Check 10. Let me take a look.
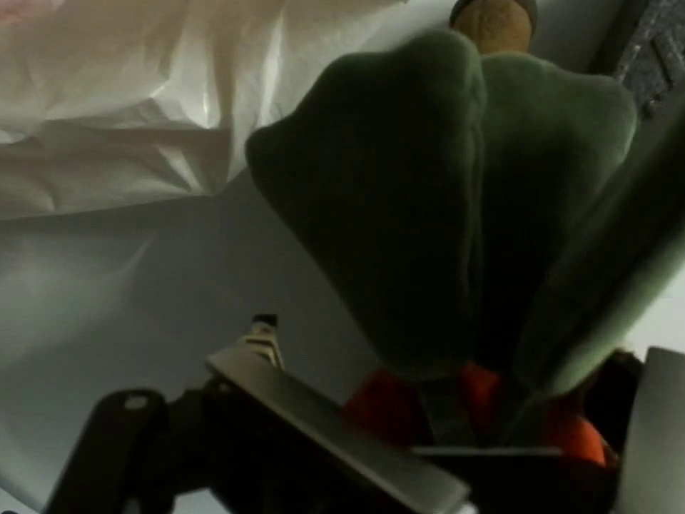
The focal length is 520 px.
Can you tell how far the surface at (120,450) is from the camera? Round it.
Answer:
9 cm
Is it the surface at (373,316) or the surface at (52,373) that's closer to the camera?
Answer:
the surface at (373,316)
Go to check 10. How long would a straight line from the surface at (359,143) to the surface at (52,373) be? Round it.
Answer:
26 cm
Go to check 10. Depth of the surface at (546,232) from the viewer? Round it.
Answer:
12 cm
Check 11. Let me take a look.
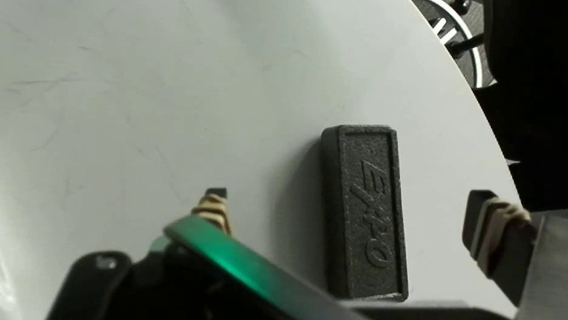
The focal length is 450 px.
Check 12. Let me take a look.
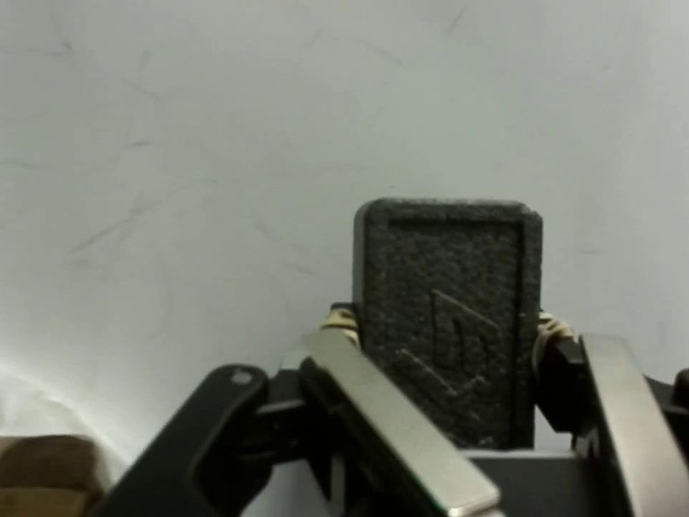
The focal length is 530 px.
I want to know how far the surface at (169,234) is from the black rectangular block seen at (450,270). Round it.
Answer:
12 cm
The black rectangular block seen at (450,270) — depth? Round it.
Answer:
14 cm
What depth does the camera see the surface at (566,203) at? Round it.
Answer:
21 cm
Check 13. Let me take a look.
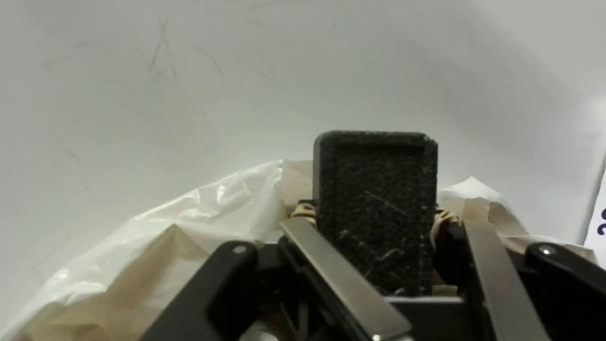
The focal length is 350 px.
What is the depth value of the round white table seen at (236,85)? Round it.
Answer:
23 cm
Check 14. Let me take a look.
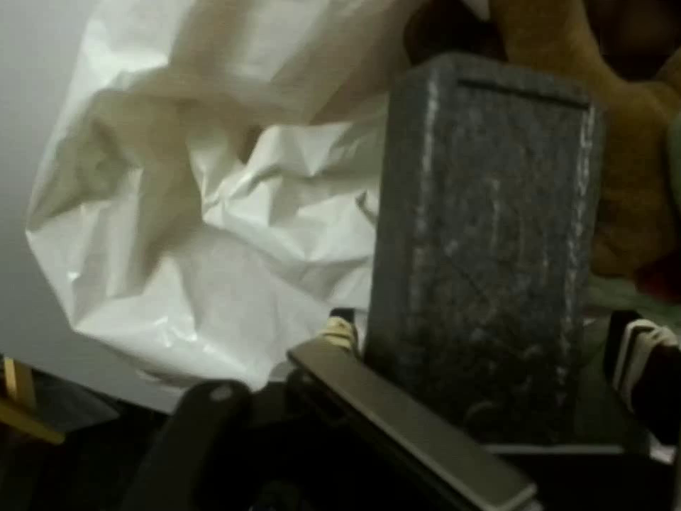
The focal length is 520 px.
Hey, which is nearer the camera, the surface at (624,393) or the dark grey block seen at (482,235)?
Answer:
the dark grey block seen at (482,235)
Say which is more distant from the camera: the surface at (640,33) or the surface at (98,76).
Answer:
the surface at (640,33)
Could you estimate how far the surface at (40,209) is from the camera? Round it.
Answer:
16 cm
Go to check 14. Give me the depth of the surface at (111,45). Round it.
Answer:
13 cm
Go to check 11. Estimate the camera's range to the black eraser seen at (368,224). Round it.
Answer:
32 cm
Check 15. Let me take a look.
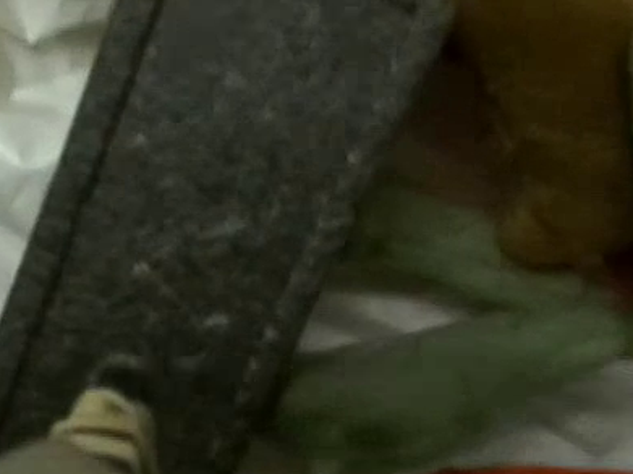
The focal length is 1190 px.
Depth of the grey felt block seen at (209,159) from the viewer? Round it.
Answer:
18 cm
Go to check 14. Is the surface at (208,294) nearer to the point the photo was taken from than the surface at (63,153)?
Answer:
no
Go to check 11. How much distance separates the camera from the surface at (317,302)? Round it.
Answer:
9 cm
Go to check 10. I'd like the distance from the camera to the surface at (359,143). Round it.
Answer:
12 cm
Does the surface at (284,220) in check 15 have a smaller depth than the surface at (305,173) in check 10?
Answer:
no
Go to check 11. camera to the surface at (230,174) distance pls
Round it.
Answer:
32 cm
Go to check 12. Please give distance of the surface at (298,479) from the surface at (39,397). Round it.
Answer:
11 cm
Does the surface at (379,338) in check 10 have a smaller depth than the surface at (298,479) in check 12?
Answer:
yes
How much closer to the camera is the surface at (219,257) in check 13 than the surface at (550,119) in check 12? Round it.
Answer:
10 cm
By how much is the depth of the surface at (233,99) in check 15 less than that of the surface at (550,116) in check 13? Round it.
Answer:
16 cm
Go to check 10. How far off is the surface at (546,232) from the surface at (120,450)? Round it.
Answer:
10 cm
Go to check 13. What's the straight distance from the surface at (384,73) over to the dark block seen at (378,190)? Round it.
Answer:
15 cm
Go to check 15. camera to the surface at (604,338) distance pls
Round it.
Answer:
24 cm
